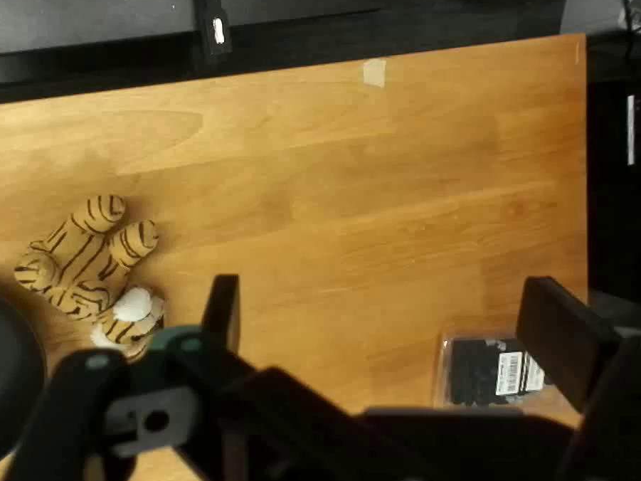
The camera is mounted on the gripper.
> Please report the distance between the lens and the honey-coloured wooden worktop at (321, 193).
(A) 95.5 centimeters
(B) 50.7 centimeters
B
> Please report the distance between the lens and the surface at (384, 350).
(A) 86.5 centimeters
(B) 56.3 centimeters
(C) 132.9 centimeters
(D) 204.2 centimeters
B
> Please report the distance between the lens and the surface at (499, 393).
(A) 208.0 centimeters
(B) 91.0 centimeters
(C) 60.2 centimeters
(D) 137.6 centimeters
C
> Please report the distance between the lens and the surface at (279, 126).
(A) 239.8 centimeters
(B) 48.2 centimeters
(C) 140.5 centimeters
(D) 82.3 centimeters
B
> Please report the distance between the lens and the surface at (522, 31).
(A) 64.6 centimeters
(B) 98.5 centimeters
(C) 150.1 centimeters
C
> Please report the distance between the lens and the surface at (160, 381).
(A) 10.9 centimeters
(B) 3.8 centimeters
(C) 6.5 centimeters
A
